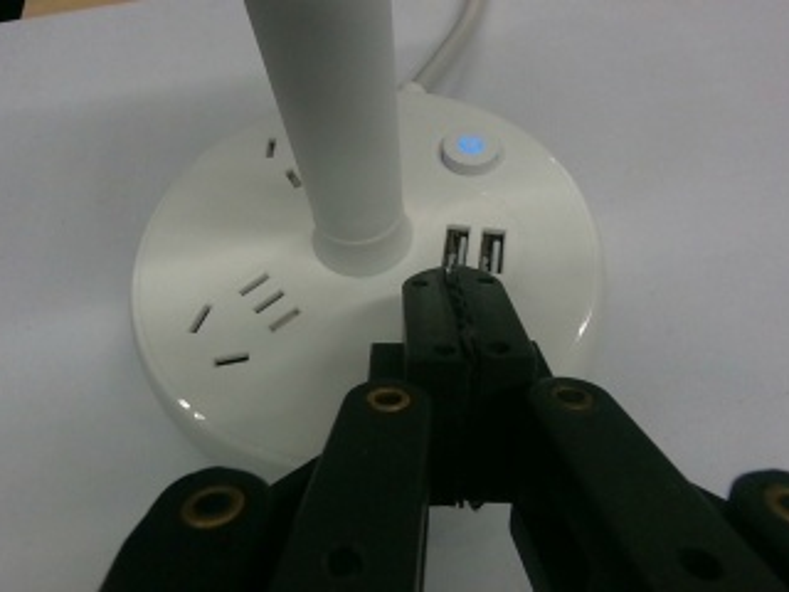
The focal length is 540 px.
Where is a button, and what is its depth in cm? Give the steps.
Location: (472, 149)
Opposite edges: (442, 152), (501, 152)
Size in the image = 501 - 442 = 59 px
Real size ≈ 1.6 cm
Distance from the camera = focal length × real size / size in the image = 540 × 1.6 / 59 = 14.6 cm
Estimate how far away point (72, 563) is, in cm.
12.6
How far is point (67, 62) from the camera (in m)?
0.230
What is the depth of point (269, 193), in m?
0.142
